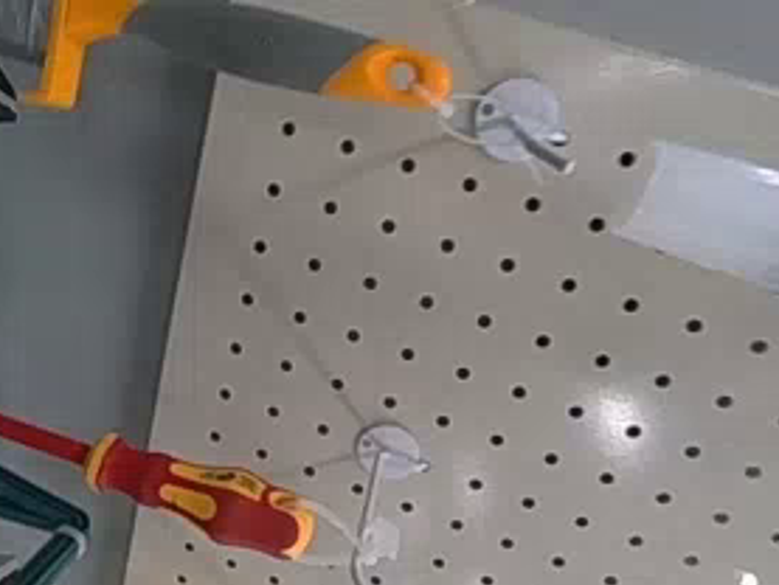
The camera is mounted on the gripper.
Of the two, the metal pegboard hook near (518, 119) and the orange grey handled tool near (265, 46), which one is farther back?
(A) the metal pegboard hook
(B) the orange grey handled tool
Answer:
A
